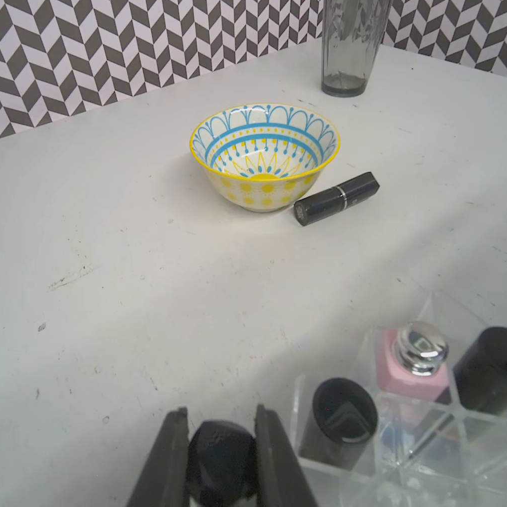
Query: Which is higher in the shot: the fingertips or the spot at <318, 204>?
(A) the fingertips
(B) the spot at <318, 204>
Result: (B) the spot at <318, 204>
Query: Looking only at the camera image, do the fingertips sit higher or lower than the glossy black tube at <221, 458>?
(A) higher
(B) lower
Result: (A) higher
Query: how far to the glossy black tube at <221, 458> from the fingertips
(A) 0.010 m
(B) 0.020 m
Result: (B) 0.020 m
